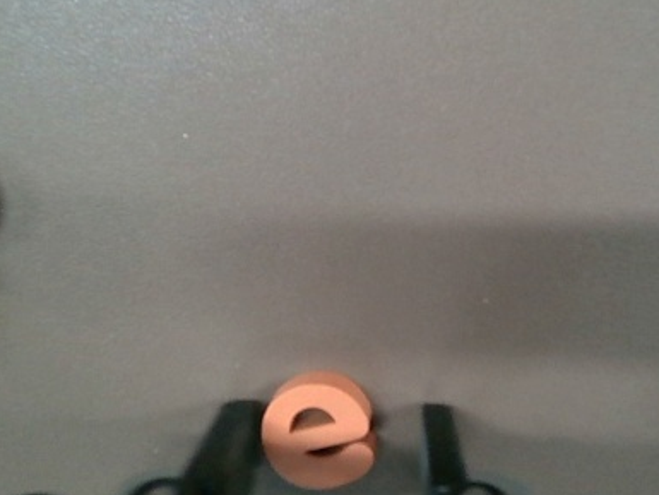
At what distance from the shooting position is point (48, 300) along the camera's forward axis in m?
0.16

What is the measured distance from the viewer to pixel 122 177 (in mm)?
155

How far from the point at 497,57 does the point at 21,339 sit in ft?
0.42

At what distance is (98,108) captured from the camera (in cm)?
15.2

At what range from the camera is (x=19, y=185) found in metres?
0.16

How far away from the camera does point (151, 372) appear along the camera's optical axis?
0.16 metres

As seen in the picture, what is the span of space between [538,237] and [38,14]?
0.403 ft

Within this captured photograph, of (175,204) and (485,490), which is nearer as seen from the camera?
(485,490)

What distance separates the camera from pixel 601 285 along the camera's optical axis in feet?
0.48

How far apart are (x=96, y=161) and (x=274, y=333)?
0.186ft

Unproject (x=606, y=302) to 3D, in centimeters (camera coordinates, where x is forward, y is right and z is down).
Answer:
(14.6, 6.3, 1.2)

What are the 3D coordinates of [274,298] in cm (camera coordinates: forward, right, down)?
(15.5, -1.2, 1.2)

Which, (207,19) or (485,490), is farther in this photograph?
(207,19)

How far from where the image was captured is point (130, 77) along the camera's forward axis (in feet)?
0.49

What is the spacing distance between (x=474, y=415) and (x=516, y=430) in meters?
0.01

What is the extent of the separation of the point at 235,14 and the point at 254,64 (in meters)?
0.01

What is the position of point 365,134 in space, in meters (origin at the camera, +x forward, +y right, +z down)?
(0.146, 0.008, -0.025)

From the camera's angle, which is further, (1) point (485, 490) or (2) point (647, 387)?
(2) point (647, 387)

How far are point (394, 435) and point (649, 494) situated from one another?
6.1cm

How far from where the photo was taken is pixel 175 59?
0.486 feet

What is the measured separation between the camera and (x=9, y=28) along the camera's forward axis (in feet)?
0.50
